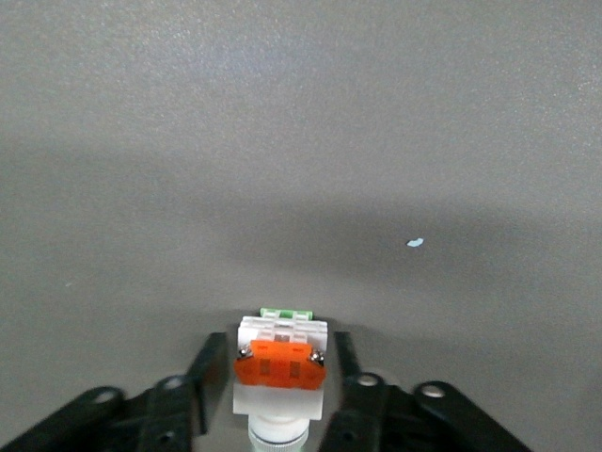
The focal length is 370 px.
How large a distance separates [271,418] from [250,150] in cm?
11.2

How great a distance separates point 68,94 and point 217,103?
0.062m

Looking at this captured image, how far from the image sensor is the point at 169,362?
176 millimetres

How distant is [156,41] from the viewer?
141 millimetres

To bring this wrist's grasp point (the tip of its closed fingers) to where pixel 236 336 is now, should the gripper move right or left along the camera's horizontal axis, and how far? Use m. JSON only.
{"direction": "left", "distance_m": 0.021}

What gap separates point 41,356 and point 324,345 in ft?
0.461

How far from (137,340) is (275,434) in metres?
0.078

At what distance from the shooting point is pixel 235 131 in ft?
0.488

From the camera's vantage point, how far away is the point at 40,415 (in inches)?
7.32

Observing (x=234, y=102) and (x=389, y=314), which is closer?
(x=234, y=102)

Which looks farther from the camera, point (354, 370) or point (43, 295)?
point (43, 295)

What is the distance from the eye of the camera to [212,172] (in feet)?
0.503

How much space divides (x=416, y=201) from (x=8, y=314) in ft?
0.644

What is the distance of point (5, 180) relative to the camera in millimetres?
157

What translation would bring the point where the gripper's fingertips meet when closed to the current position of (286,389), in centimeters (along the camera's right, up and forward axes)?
(0.3, -0.2, -1.8)

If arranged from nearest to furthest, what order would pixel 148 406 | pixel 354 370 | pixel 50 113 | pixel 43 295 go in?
pixel 148 406, pixel 354 370, pixel 50 113, pixel 43 295

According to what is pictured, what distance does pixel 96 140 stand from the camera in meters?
0.151

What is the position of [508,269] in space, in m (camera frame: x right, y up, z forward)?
(0.090, -0.017, 0.160)

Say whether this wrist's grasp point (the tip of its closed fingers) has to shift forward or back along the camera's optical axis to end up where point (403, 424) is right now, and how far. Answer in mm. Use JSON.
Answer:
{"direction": "back", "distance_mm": 60}

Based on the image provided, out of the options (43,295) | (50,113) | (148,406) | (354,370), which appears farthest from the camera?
(43,295)

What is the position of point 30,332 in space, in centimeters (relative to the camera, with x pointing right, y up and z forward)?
(-13.2, -5.0, 17.5)

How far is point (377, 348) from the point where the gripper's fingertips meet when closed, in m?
0.046

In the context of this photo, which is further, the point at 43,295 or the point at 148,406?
the point at 43,295

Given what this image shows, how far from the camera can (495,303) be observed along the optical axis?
0.164 metres

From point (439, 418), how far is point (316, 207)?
0.293 ft

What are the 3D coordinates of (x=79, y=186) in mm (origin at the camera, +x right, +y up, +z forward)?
(-97, 19, 156)

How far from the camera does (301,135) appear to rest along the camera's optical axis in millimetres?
148
